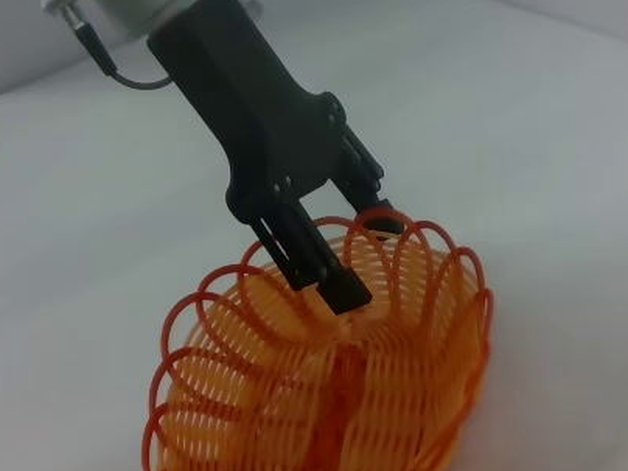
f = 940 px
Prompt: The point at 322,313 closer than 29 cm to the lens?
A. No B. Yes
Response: A

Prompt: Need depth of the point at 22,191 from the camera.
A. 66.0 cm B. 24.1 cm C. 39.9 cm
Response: A

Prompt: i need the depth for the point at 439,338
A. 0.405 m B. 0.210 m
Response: A

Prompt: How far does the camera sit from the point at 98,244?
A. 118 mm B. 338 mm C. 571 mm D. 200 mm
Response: C

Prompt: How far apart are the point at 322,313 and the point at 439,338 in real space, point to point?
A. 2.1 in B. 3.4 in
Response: A

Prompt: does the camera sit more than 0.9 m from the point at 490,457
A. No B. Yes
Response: A

